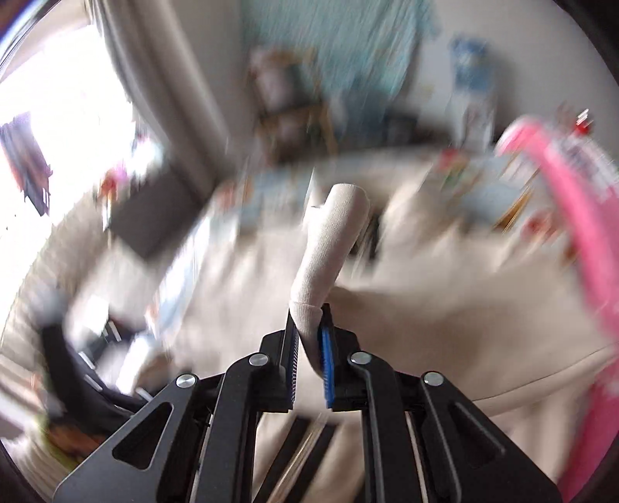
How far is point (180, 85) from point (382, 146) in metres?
1.400

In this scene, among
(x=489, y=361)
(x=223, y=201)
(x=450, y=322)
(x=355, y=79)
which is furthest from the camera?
(x=355, y=79)

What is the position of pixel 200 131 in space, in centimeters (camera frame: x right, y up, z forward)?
(-75.2, 88.6, 140.3)

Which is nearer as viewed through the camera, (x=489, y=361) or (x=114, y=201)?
(x=489, y=361)

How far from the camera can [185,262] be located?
0.388 m

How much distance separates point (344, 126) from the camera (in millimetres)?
1553

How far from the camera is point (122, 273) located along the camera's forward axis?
1313 mm

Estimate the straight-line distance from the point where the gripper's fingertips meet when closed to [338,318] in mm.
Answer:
121

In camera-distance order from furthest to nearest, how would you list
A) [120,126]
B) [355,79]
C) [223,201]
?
[355,79] → [120,126] → [223,201]

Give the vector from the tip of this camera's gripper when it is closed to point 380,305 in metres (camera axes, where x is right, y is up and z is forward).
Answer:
(0.077, -0.016, 0.112)

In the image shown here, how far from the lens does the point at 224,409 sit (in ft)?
0.174

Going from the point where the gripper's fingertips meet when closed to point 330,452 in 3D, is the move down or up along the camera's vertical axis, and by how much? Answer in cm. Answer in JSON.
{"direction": "down", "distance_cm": 13.4}

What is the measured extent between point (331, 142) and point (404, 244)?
1071 mm

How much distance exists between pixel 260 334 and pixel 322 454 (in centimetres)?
14.4

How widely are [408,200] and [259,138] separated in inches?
53.14

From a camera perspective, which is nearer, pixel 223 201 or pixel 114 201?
pixel 223 201

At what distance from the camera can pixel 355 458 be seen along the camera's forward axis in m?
0.147

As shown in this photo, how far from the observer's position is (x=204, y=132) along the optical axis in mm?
1409

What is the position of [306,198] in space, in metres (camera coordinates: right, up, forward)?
(0.000, 0.100, 0.403)

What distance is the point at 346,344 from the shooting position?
9.0 cm

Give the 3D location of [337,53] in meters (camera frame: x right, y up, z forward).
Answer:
(0.214, 1.397, 1.191)

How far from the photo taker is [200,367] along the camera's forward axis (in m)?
0.235

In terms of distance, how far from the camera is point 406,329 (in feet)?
0.703

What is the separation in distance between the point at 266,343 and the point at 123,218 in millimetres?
1461

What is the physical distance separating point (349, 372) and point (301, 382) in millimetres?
150

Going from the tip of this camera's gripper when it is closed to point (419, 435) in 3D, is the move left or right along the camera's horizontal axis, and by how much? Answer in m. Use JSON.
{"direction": "right", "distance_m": 0.033}
